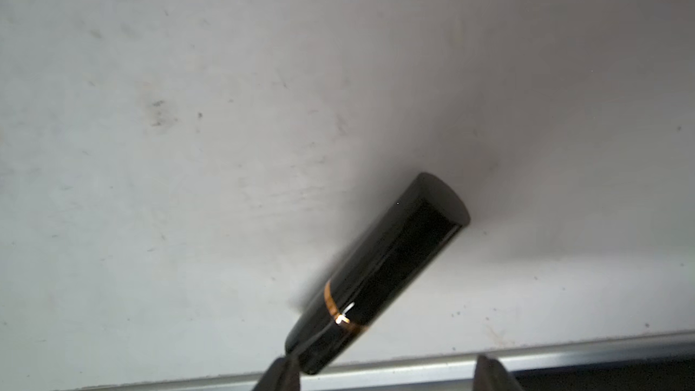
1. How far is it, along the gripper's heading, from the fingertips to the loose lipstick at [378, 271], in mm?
21
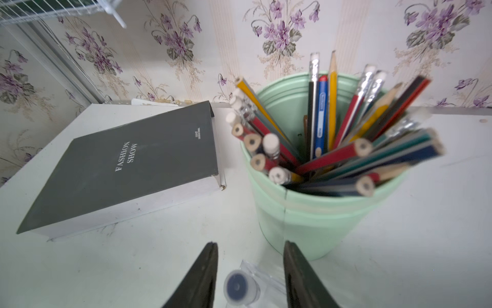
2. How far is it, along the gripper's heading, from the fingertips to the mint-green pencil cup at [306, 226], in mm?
10
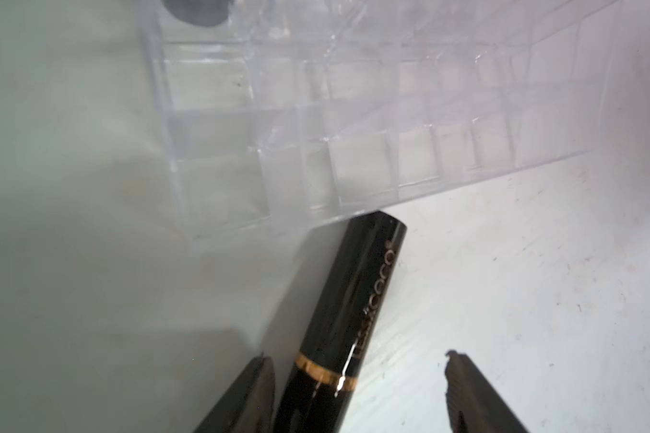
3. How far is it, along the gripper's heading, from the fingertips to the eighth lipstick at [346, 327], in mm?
8
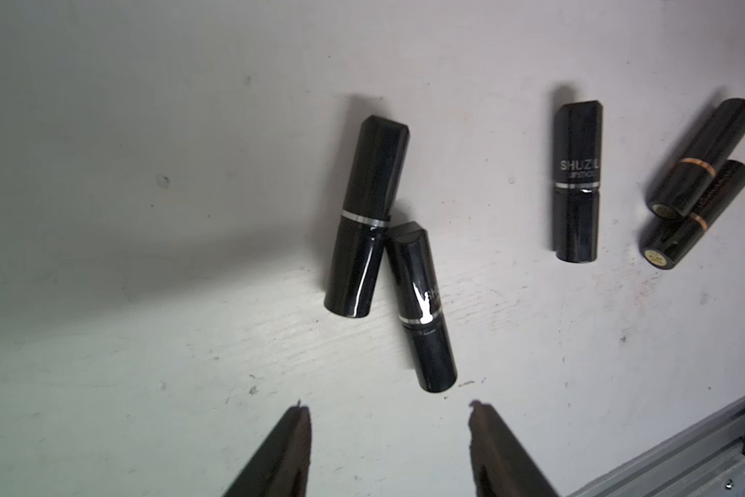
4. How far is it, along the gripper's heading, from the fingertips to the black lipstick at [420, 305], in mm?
55
